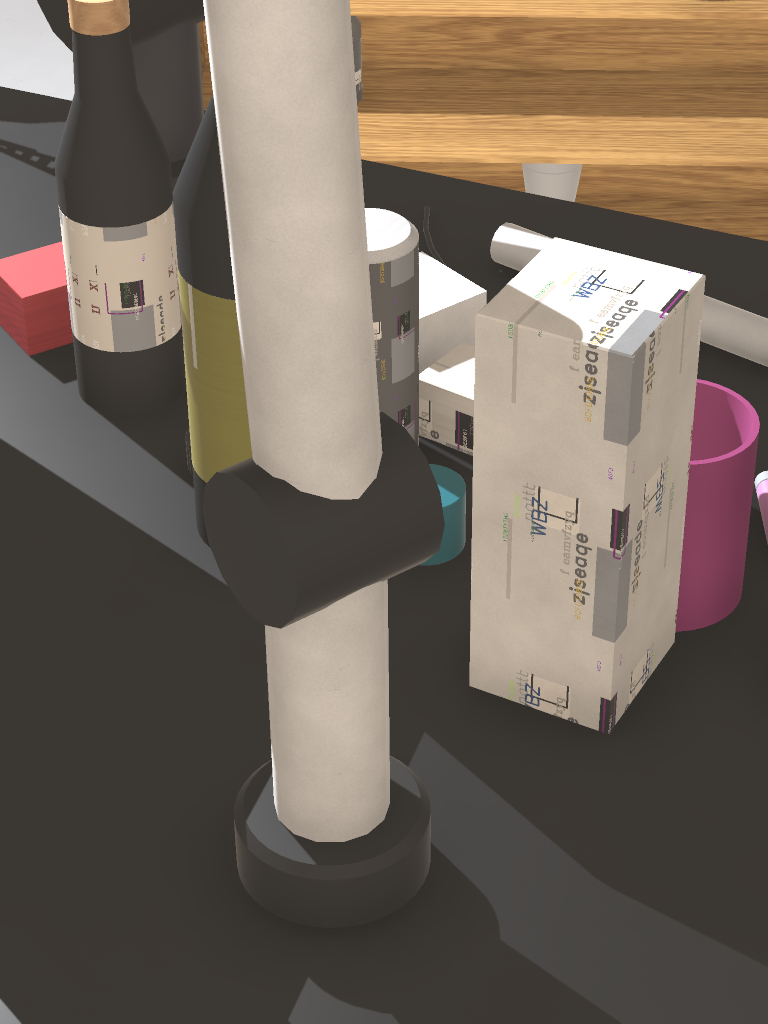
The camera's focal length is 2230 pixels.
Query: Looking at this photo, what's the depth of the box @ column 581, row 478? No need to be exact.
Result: 93 cm or so.
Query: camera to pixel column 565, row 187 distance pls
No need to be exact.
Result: I'd say 291 cm.
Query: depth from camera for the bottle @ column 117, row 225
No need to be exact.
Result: Roughly 114 cm from the viewpoint.
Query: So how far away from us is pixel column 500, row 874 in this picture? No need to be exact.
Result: Close to 93 cm.
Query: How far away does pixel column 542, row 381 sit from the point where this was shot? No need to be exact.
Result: 91 cm or so.
